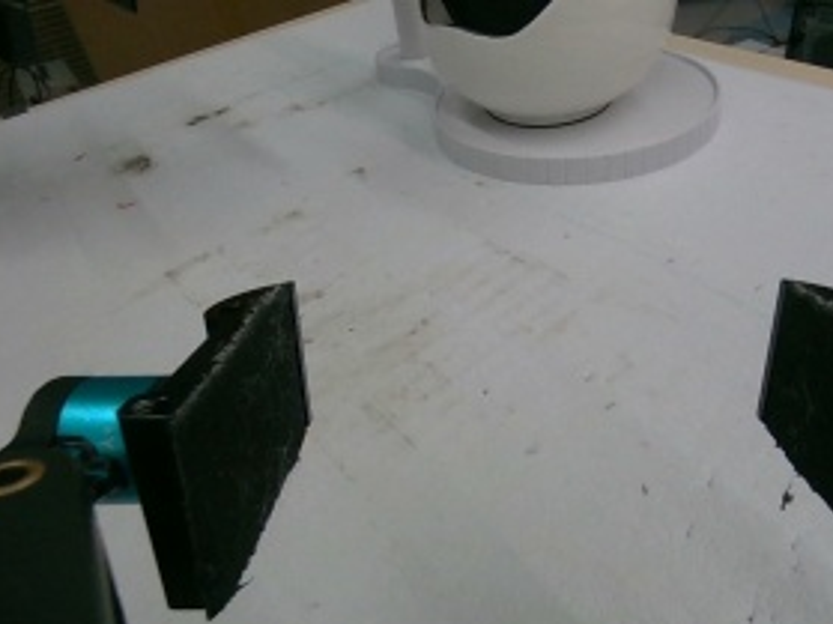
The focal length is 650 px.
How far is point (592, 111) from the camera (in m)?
0.347
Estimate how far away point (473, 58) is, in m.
0.319
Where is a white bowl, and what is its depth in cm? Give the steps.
Pixel: (541, 76)
Endpoints: (431, 62), (652, 62)
Apparent size = 652 - 431 = 221 px
Real size ≈ 11.5 cm
Distance from the camera = focal length * real size / apparent size = 650 * 11.5 / 221 = 33.8 cm
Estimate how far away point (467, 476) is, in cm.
20.8
